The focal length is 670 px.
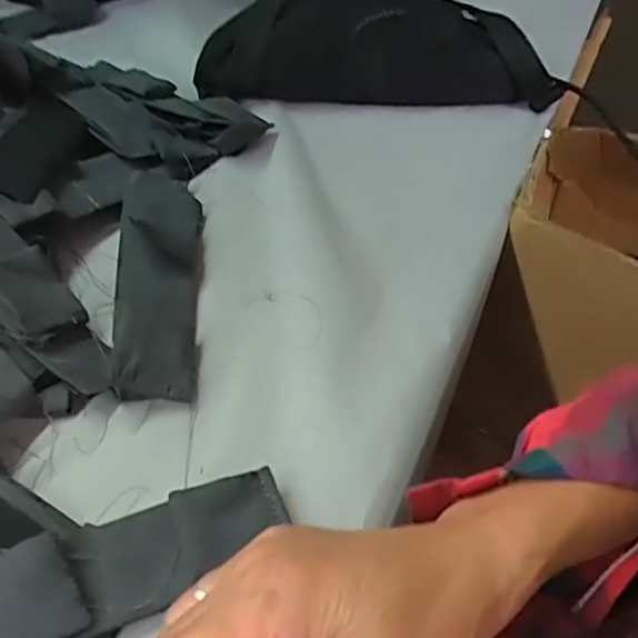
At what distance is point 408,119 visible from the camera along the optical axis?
0.59 meters

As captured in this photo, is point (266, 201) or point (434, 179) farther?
point (434, 179)

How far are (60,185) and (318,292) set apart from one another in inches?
7.67

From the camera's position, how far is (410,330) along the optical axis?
0.42 m

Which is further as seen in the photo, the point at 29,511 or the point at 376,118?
the point at 376,118

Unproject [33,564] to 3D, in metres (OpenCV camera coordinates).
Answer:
(-0.121, 0.104, 0.285)

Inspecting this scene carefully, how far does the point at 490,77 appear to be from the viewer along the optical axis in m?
0.55

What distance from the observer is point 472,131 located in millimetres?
589

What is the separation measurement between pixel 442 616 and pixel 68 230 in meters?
0.35

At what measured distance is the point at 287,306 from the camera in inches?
16.86

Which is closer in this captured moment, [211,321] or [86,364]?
[86,364]

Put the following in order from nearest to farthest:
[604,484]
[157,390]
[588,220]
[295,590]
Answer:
[295,590]
[604,484]
[157,390]
[588,220]

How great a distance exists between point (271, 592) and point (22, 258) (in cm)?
27.1

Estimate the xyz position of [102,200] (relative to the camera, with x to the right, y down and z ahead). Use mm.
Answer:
(-152, -83, 472)

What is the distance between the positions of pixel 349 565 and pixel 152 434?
184 millimetres

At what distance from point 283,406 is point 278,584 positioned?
169 mm

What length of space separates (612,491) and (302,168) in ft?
1.11

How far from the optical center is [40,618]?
0.904ft

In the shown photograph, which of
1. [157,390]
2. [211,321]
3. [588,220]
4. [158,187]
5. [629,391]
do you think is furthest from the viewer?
[588,220]

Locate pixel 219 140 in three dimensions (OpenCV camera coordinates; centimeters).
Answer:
(-7.8, -14.0, 52.5)

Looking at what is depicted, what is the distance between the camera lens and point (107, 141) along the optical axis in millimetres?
503

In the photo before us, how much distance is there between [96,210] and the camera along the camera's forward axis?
46.5 cm

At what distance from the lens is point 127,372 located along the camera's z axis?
0.36 meters
